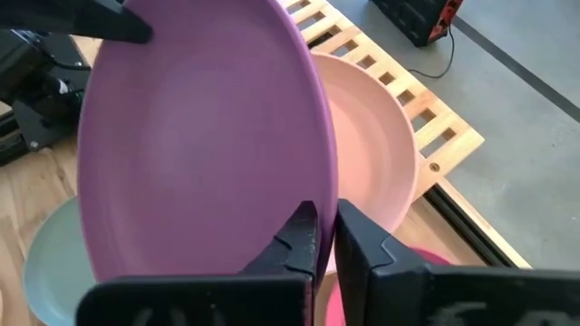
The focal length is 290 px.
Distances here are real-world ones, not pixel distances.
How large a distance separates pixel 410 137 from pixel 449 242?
0.772 ft

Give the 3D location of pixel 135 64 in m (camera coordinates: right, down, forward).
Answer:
(-0.095, -0.059, 0.173)

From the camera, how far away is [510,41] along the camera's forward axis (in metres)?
1.648

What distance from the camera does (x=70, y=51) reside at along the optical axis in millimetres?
508

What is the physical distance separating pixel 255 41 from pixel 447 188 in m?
0.377

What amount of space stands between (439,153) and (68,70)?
57.0 centimetres

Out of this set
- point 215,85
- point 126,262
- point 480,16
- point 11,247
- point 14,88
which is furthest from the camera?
point 480,16

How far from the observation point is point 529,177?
1.324 m

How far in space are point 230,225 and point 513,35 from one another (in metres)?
2.134

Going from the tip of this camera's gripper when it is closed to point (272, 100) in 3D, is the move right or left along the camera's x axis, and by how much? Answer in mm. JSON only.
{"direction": "left", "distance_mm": 20}

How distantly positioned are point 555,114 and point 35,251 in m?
2.005

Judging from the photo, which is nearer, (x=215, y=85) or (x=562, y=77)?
(x=215, y=85)

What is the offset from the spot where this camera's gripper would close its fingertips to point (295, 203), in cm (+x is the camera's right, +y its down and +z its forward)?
(-1.0, -0.3, 0.8)

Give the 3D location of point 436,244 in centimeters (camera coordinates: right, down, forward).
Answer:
(19.1, 11.0, 39.4)

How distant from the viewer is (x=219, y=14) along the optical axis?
135 mm

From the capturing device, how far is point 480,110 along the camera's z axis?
1.464 m

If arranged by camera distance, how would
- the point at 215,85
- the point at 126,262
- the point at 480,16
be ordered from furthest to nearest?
1. the point at 480,16
2. the point at 126,262
3. the point at 215,85

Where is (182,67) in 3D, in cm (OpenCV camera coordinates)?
(-6.2, -5.3, 16.0)

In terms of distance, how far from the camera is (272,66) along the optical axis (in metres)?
0.119

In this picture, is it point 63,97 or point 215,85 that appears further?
point 63,97

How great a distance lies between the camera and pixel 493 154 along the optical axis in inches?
53.91

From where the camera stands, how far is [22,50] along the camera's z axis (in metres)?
0.349

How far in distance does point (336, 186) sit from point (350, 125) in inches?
7.20

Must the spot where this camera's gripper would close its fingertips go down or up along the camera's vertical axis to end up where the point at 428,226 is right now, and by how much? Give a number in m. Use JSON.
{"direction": "down", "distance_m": 0.069}

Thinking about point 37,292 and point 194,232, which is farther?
point 37,292

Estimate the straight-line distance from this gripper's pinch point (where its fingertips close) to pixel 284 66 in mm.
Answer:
59

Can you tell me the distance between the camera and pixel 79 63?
49.3 cm
